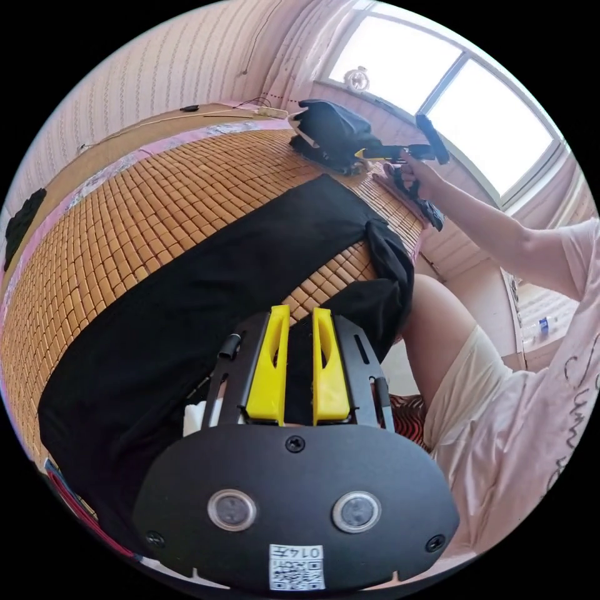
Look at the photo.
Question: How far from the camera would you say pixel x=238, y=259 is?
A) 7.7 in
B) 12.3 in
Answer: B) 12.3 in

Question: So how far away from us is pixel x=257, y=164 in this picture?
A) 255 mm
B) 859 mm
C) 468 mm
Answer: C) 468 mm

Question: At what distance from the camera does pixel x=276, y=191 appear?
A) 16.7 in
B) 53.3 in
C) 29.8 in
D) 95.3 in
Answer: A) 16.7 in

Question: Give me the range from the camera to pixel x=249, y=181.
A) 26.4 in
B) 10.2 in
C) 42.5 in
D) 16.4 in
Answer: D) 16.4 in

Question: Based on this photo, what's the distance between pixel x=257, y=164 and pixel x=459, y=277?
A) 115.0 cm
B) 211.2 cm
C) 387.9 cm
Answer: B) 211.2 cm

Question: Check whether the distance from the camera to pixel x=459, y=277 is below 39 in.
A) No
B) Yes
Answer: A) No

